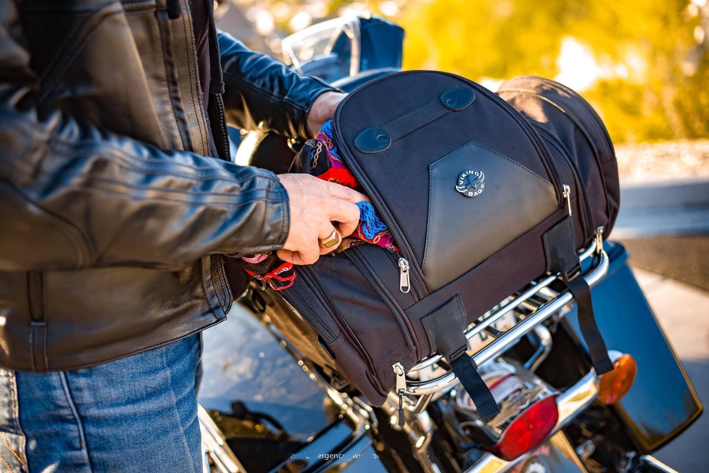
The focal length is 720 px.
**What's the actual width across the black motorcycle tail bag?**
Approximately 0.427m.

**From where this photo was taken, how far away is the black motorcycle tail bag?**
Approximately 0.829m.

